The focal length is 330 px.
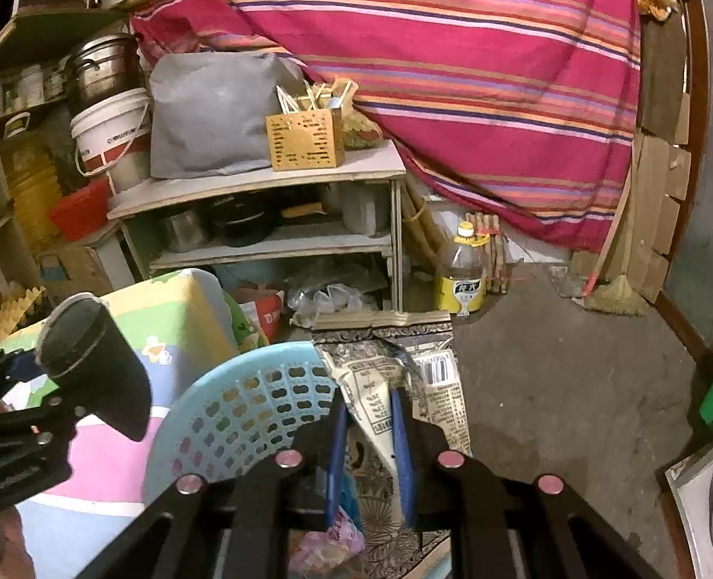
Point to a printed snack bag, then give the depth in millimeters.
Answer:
[394,366], 142 millimeters

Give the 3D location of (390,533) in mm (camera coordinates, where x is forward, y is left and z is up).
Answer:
(103, -13, -96)

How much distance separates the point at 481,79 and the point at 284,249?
2.528ft

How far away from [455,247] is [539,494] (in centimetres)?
96.1

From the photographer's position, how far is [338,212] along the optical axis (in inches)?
34.01

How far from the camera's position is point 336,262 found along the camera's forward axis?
41.96 inches

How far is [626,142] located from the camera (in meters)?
0.860

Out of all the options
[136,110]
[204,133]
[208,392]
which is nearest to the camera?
[208,392]

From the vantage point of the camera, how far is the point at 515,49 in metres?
0.726

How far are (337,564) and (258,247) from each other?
73.4 centimetres

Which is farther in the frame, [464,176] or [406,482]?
[464,176]

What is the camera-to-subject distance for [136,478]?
0.661ft

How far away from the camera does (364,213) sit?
0.768 m

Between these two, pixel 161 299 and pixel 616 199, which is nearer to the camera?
pixel 161 299

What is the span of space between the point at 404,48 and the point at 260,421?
972 mm

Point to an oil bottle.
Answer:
(460, 270)

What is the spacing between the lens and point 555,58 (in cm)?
71.8

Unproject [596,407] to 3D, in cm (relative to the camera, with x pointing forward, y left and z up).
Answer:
(72.0, -69.6, -33.1)

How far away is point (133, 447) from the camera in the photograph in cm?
22.7
